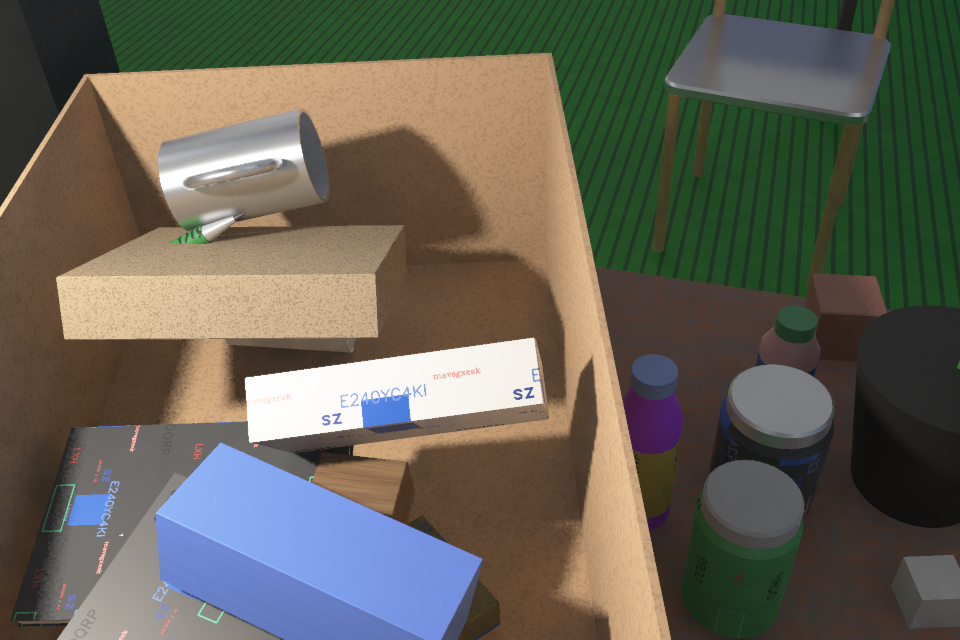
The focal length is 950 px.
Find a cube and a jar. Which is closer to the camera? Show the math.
Cube: pixel (843, 312), depth ~ 79.5 cm
Jar: pixel (777, 424), depth ~ 63.7 cm
Depths: 63.7 < 79.5
Closer: jar
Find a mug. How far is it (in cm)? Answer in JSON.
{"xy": [261, 169], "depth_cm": 67.6}
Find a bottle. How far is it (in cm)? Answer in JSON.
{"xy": [654, 431], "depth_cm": 63.3}
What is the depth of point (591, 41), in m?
3.345
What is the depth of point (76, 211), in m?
0.774
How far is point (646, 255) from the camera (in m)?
2.384
